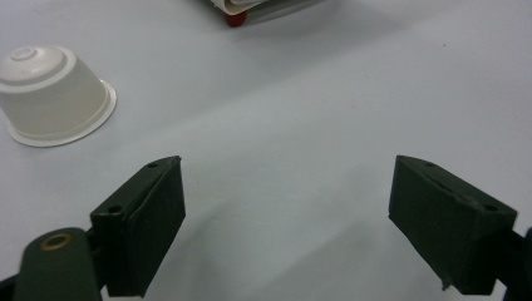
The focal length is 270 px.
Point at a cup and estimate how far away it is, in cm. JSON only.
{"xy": [53, 94], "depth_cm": 12.3}
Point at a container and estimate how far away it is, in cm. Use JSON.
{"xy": [235, 19], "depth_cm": 20.0}
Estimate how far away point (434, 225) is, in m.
0.074
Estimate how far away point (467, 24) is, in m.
0.217
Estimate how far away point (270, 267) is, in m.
0.102
